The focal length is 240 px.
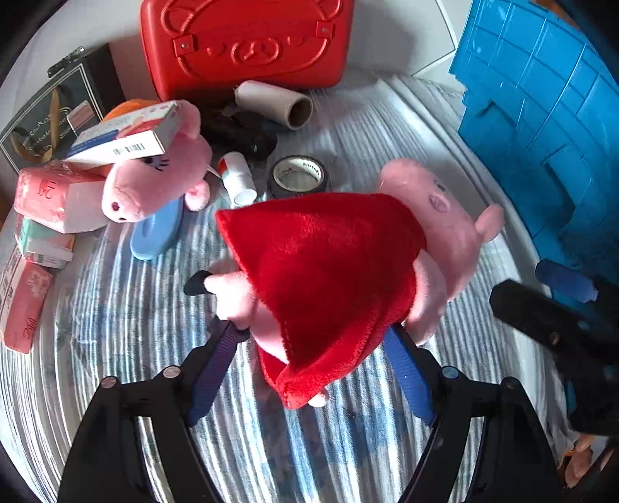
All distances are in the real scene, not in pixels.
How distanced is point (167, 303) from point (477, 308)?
10.85 inches

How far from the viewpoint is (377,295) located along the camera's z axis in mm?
102

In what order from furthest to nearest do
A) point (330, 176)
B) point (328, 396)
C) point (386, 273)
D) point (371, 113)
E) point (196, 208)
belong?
1. point (371, 113)
2. point (330, 176)
3. point (196, 208)
4. point (328, 396)
5. point (386, 273)

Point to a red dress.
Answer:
(333, 271)

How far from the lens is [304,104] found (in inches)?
9.47

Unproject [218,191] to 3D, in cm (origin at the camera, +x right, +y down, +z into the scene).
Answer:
(-8.9, -6.8, 21.4)

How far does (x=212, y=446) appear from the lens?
0.122 m

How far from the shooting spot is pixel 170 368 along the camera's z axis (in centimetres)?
7.0

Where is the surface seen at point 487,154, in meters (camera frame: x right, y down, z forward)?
(0.273, -0.164, 0.264)

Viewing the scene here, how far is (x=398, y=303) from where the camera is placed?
0.108 meters

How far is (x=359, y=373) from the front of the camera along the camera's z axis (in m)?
0.156

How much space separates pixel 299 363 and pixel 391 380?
104 mm

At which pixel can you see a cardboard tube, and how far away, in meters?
[275,102], 0.223 meters

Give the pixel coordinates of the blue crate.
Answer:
(542,127)

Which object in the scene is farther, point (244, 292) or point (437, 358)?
point (437, 358)

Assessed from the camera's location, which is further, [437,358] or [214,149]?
[214,149]

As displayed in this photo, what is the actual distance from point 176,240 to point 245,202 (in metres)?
0.071

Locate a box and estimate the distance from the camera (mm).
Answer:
(128,135), 109 mm

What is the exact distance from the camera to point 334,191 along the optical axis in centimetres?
22.5

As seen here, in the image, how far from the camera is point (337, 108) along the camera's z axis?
300 millimetres

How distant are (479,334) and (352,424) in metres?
0.139
